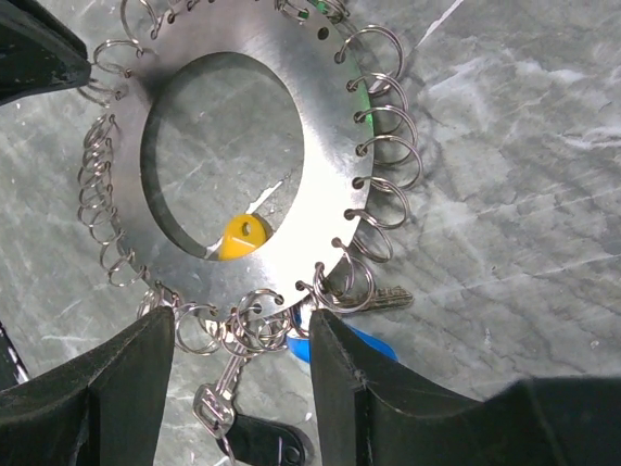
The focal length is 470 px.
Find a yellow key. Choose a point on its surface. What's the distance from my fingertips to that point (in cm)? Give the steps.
Where the fingertips would meet: pixel (241, 317), depth: about 14.9 cm
Yellow key: pixel (245, 238), depth: about 20.2 cm
Ahead = object depth - fingertip depth = 20.2 - 14.9 = 5.3 cm
Right of the fingertips: about 0.0 cm
Down from the fingertips: about -2.7 cm
Distance = sqrt(ahead^2 + right^2 + down^2) = sqrt(5.3^2 + 0.0^2 + (-2.7)^2) = 5.9 cm
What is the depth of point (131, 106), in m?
0.228
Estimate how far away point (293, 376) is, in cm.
20.3
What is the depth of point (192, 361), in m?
0.231
